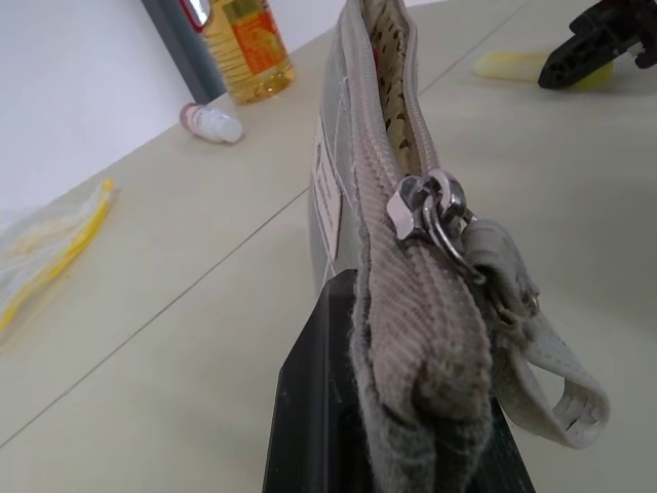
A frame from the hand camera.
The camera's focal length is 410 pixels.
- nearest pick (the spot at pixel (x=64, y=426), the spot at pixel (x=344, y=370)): The spot at pixel (x=344, y=370)
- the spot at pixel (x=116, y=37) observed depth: 29.9 in
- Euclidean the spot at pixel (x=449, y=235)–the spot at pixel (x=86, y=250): 15.4 in
